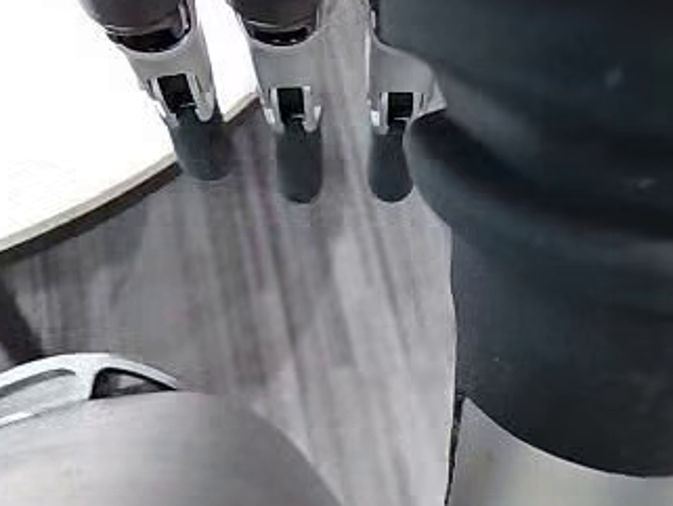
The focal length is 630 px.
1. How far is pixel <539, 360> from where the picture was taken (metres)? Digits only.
0.063
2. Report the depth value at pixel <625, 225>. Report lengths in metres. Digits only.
0.053
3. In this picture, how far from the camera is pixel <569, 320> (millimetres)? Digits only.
59
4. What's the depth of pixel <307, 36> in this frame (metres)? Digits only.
0.159
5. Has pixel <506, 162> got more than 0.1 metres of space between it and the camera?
No.
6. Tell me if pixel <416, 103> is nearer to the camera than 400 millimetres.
Yes.
